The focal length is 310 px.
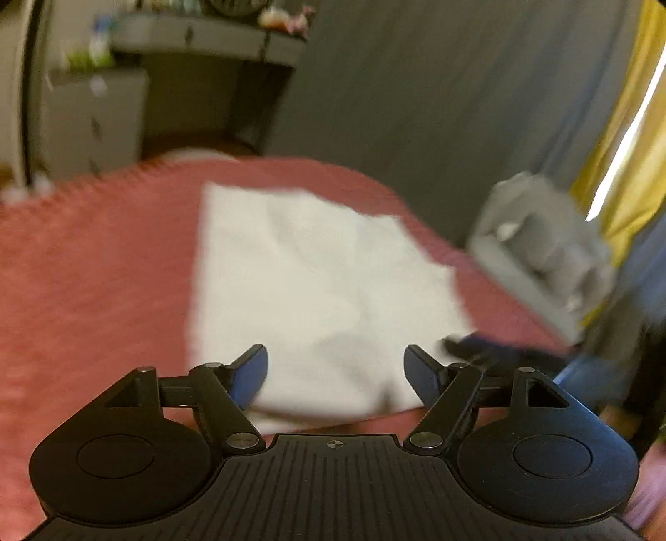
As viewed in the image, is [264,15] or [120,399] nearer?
[120,399]

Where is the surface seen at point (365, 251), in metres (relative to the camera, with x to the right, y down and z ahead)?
(0.036, -0.023, 0.352)

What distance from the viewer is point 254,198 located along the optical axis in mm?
355

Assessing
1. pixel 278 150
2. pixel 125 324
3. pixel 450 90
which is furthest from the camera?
pixel 278 150

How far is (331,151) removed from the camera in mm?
1332

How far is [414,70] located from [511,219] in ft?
2.187

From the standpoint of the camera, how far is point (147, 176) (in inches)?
13.15

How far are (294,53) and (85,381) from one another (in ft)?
5.071

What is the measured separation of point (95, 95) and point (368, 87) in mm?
1059

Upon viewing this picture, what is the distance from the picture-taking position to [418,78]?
3.246ft

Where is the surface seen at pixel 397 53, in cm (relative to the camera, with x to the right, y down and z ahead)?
(25.0, -86.2, 99.2)

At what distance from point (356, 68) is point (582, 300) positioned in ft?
3.994

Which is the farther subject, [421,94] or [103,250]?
[421,94]

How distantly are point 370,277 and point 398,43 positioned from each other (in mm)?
1142

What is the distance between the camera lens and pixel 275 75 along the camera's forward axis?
1375 millimetres

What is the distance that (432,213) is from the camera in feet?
3.867

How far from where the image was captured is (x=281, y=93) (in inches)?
54.55

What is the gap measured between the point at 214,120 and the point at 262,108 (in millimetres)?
304

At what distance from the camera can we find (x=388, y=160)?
46.98 inches

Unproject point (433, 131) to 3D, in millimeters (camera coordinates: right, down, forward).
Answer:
(375, -528, 1043)

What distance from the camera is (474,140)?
3.200ft

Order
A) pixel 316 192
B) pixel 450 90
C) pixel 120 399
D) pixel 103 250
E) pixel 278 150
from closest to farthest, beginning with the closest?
pixel 120 399
pixel 103 250
pixel 316 192
pixel 450 90
pixel 278 150

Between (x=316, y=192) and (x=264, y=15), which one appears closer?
(x=316, y=192)
